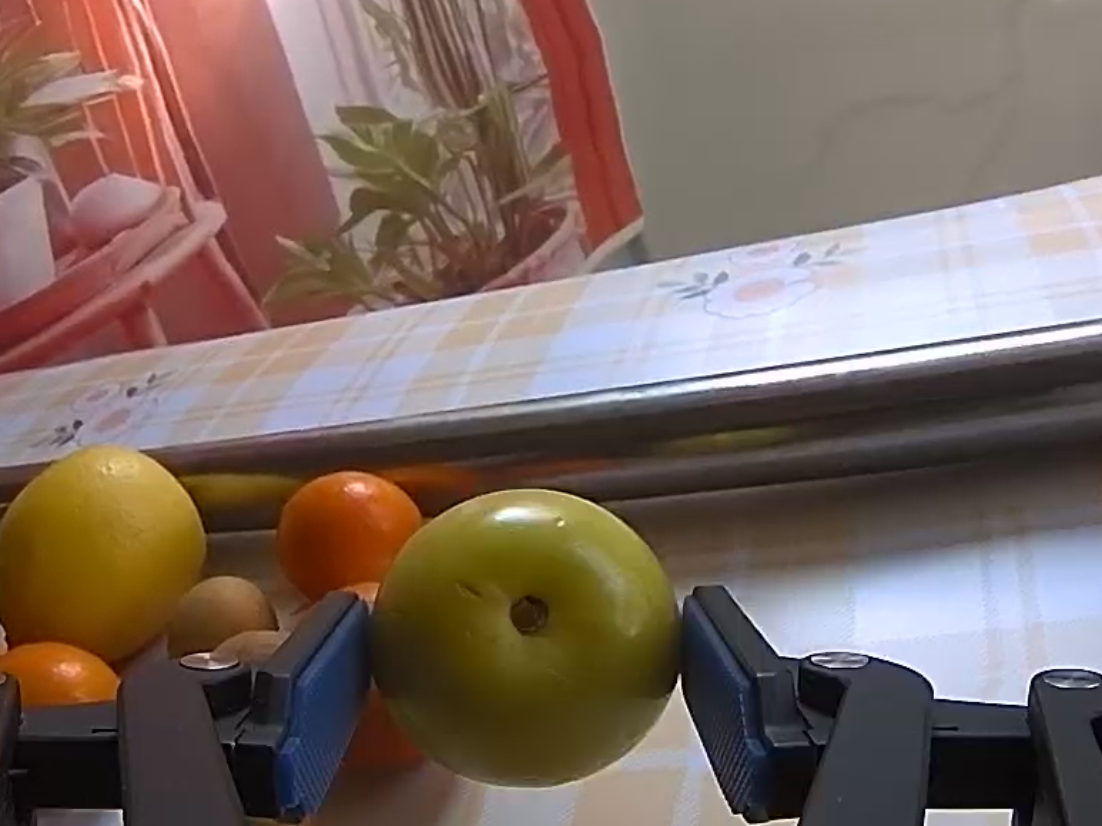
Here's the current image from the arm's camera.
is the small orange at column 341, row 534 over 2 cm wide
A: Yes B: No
A
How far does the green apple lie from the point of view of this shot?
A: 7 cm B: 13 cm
B
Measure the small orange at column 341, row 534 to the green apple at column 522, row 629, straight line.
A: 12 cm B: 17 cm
A
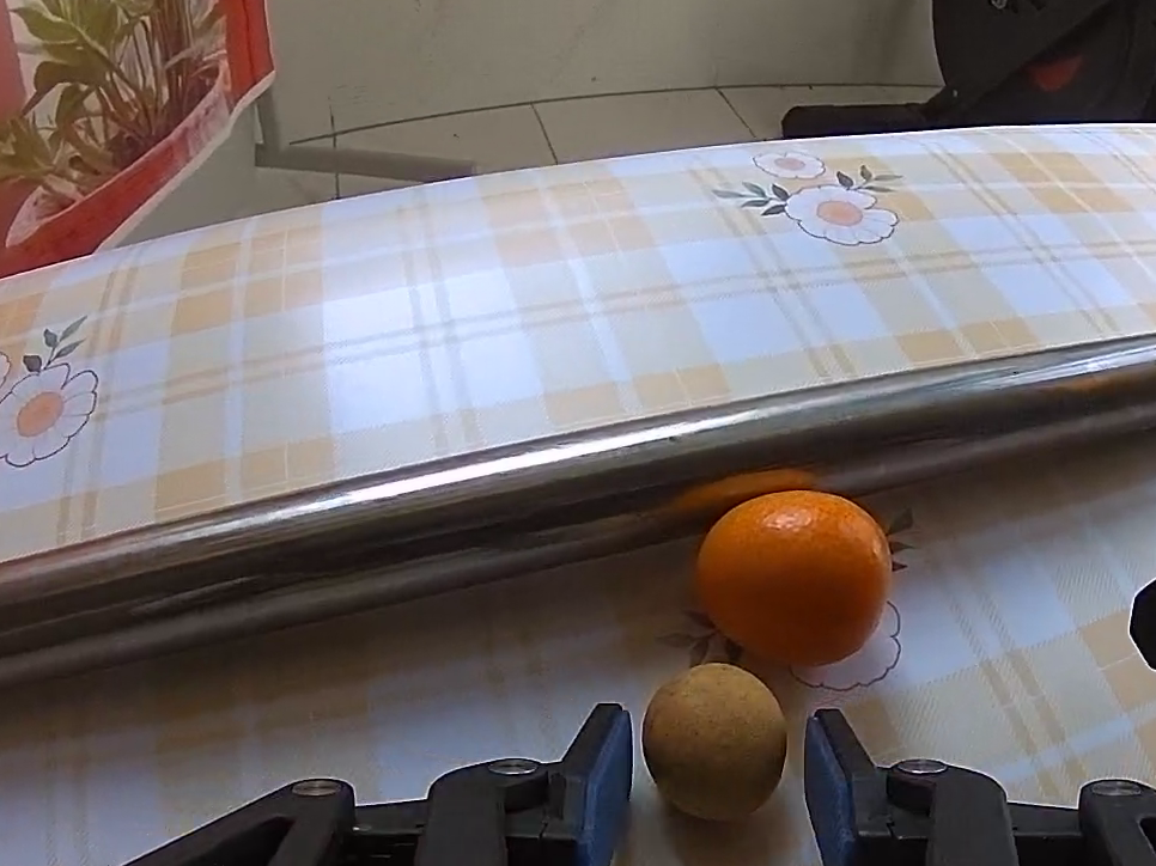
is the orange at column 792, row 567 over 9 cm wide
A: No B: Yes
A
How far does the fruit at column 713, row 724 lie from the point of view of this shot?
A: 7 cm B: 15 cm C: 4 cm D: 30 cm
B
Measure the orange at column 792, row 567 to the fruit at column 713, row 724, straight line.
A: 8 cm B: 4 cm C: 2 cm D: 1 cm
B
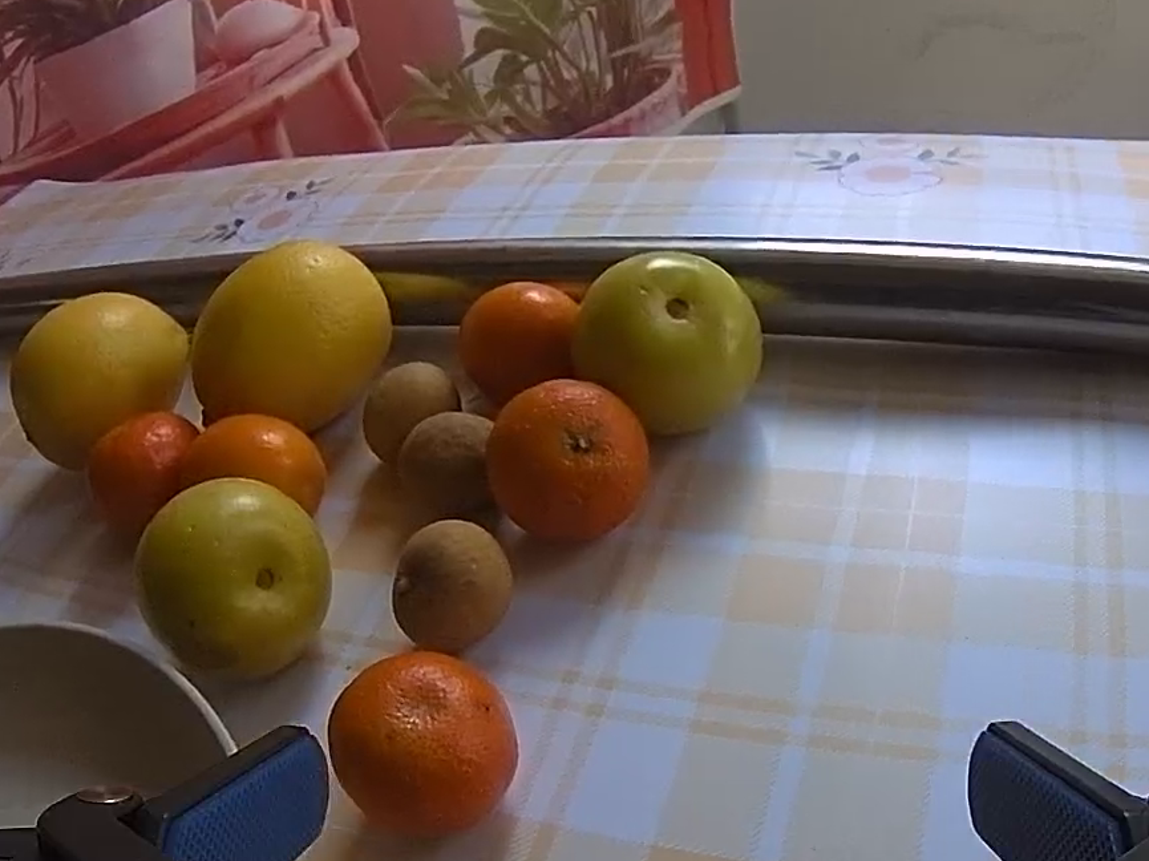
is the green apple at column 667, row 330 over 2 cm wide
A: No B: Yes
B
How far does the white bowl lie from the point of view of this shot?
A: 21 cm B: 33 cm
A
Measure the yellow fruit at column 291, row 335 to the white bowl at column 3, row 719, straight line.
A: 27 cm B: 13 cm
B
